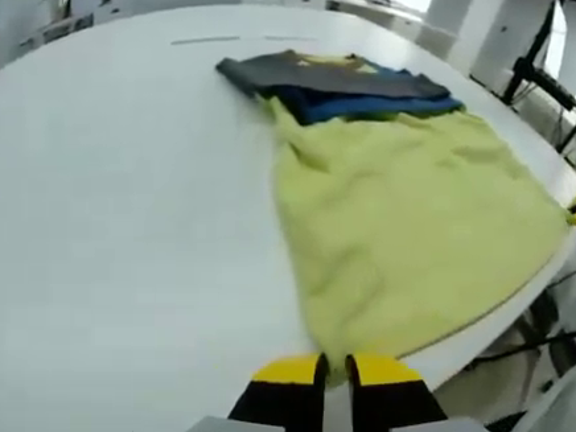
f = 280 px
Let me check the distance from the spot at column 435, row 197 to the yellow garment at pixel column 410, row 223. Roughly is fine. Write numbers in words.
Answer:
five centimetres
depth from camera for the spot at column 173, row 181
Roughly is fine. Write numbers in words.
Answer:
nineteen centimetres
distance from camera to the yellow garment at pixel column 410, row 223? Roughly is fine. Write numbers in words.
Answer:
eighteen centimetres
